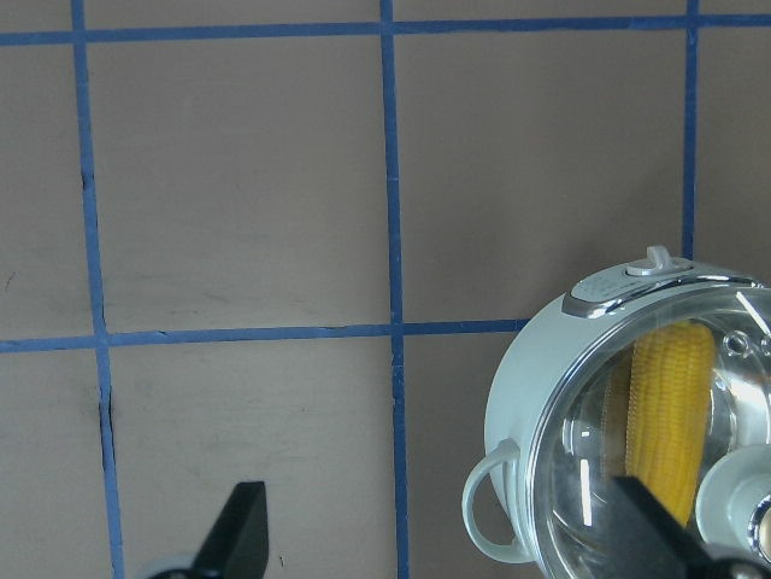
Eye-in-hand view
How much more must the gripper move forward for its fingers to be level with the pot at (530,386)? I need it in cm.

Along where the gripper points, the separation between its tips and the pot at (530,386) is 19 centimeters.

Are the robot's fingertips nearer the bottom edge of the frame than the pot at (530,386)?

Yes.

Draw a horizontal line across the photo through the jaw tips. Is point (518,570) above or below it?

Point (518,570) appears below the jaw tips in the photo.

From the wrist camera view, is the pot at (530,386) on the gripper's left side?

no

